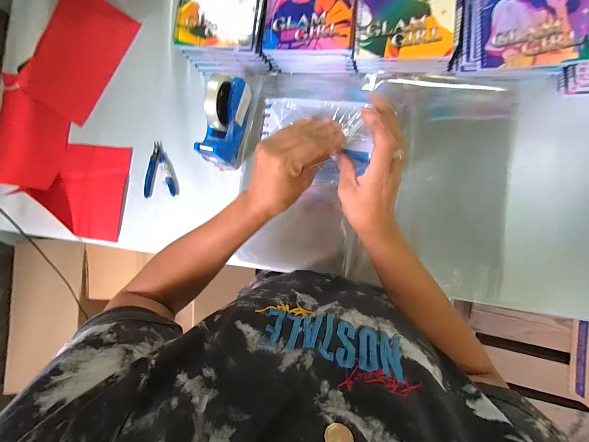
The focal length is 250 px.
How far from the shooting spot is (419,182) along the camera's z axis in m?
0.46

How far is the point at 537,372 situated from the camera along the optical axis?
0.96 meters

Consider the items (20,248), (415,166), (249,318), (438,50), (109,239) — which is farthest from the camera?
(20,248)

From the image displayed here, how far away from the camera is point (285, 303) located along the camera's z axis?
0.27 m

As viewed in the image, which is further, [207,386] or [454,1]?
[454,1]

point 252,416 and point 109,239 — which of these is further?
point 109,239

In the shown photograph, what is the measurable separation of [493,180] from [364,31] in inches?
13.14

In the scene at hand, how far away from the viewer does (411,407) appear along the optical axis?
0.18 m

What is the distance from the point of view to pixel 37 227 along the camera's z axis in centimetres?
60.7

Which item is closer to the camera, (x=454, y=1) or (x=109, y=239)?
(x=454, y=1)

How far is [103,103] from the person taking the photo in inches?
22.74

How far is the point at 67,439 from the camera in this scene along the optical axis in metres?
0.14

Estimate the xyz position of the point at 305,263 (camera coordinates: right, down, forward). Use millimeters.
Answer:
(20, 82, 478)

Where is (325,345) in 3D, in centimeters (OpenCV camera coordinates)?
(2.7, 11.0, 21.9)

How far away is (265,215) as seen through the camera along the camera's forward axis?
0.29 m

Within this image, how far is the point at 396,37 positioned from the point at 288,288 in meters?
0.42

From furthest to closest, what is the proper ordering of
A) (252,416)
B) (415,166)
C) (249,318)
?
(415,166)
(249,318)
(252,416)

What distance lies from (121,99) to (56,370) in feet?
1.92

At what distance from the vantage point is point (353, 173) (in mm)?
286

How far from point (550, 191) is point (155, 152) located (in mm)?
757

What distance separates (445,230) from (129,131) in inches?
26.95

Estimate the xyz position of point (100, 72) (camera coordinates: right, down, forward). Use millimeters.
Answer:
(-461, -353, 593)

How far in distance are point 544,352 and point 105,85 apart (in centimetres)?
165.4
